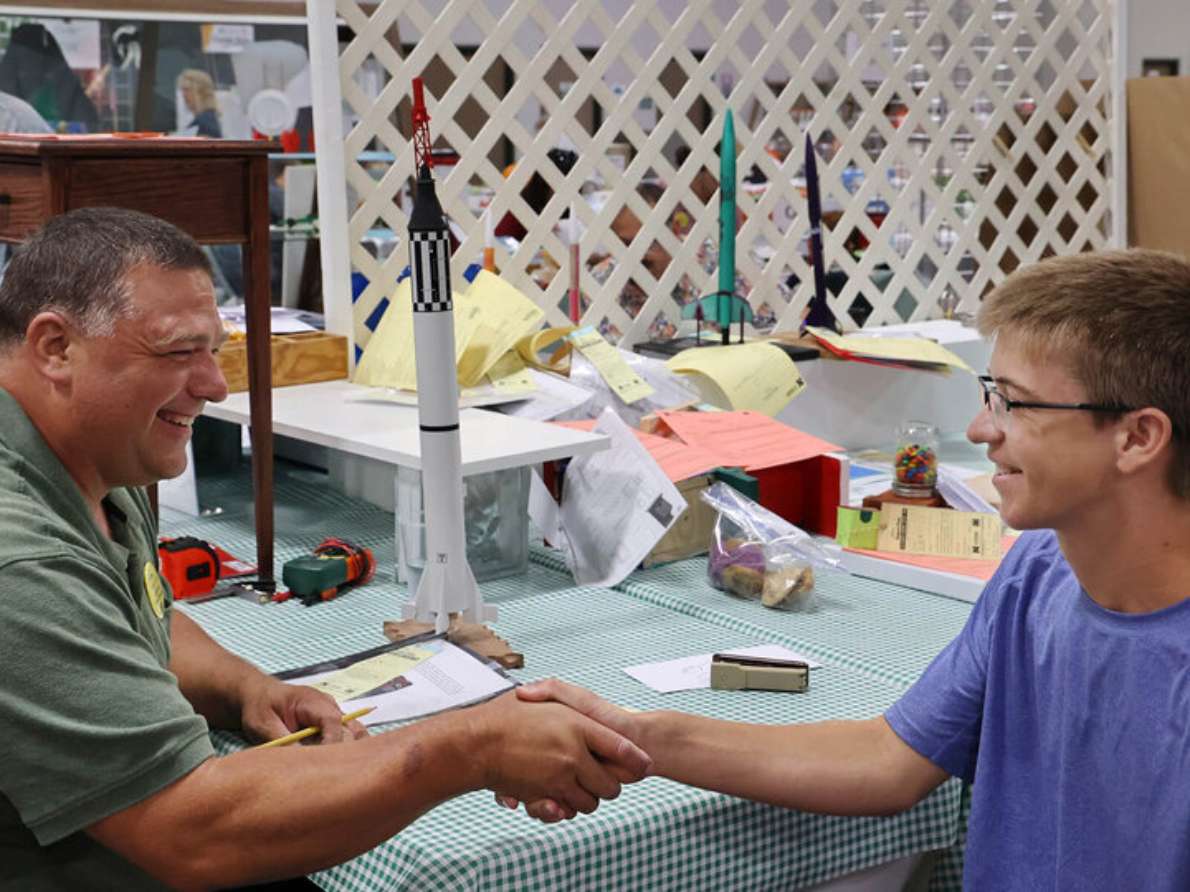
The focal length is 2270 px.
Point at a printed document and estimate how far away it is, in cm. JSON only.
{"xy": [405, 679], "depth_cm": 221.3}
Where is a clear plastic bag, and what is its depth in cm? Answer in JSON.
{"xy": [764, 552], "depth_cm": 256.6}
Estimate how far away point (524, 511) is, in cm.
270.2
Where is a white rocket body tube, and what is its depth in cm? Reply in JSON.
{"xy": [438, 427], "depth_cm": 233.7}
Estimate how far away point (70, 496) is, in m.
1.891
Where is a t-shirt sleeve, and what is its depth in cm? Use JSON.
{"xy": [956, 684], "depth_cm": 203.2}
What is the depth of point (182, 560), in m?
2.572
